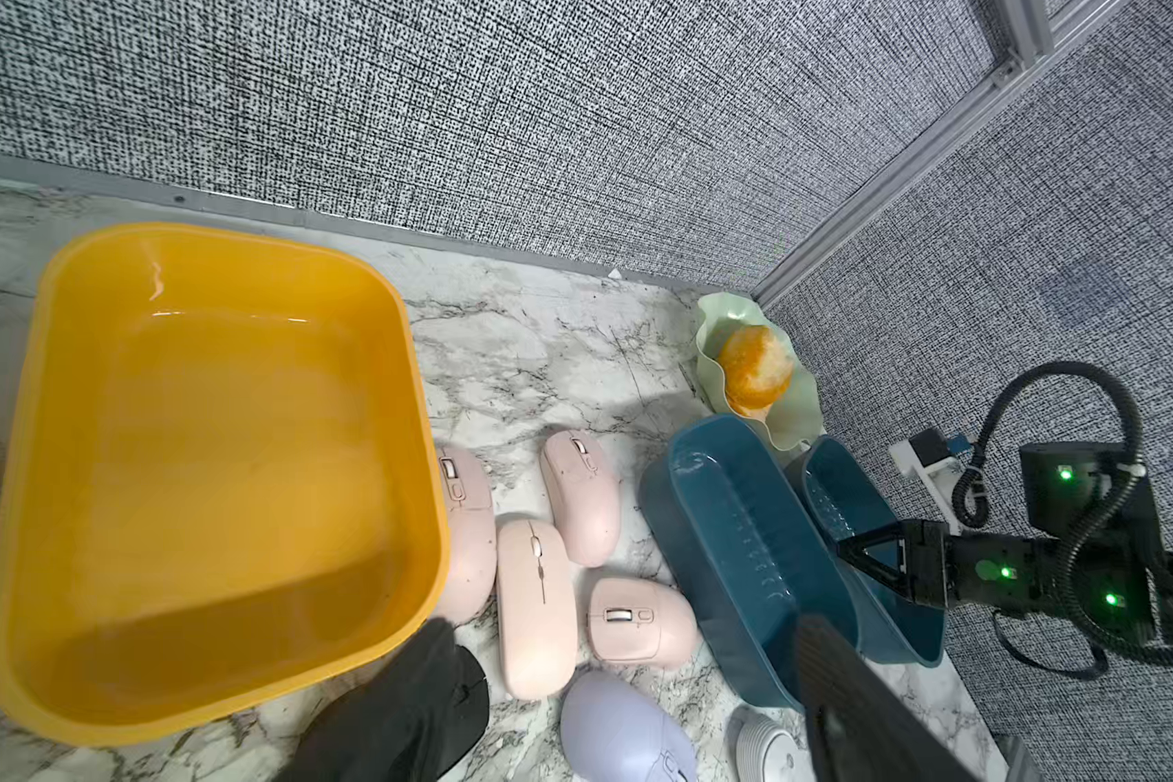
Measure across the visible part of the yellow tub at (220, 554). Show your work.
Physical size ≈ 23.8 cm
Edge pixels: (193, 725), (271, 239)
Size in pixels = √((271 - 193)² + (725 - 239)²) = 492 px
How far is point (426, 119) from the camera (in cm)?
39.4
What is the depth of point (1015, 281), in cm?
60.8
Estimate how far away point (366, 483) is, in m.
0.306
